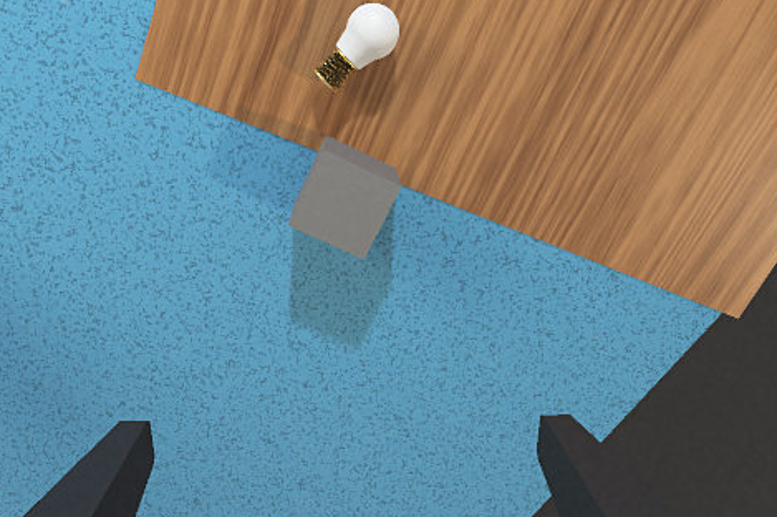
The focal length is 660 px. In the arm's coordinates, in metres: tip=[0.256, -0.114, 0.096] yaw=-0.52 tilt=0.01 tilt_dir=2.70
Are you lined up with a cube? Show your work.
Cube: at (345, 198)
Going straight down, the gripper lands at: (344, 187)
Gap right in the picture ≈ 0.000 m
Gap up in the picture ≈ -0.004 m
Picture right, in the arm's axes = (cos(yaw), sin(yaw)) = (cos(-0.52), sin(-0.52)) = (0.868, -0.497)
Picture up, in the arm's axes = (-sin(yaw), cos(yaw)) = (0.497, 0.868)
Move = gap right · picture right + gap up · picture up = 0.000 · (0.868, -0.497) + (-0.004) · (0.497, 0.868) = (-0.002, -0.003) m
Goal = tip + move = (0.256, -0.114) + (-0.002, -0.003) = (0.254, -0.117) m
Distance to move = √((-0.002)² + (-0.003)²) = 0.004 m
Lined up (within 0.02 m)? 0.004 < 0.02, so yes
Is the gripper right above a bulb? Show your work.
Bulb: at (360, 43)
Going straight down, the gripper lands at: (344, 187)
Gap right in the picture ≈ 0.007 m
Gap up in the picture ≈ 0.056 m
Picture right, in the arm's axes = (cos(yaw), sin(yaw)) = (cos(-0.52), sin(-0.52)) = (0.868, -0.497)
Picture up, in the arm's axes = (-sin(yaw), cos(yaw)) = (0.497, 0.868)
Move = gap right · picture right + gap up · picture up = 0.007 · (0.868, -0.497) + 0.056 · (0.497, 0.868) = (0.034, 0.045) m
Goal = tip + move = (0.256, -0.114) + (0.034, 0.045) = (0.290, -0.069) m
Distance to move = √(0.034² + 0.045²) = 0.056 m
Lined up (within 0.02 m)? 0.056 ≥ 0.02, so no
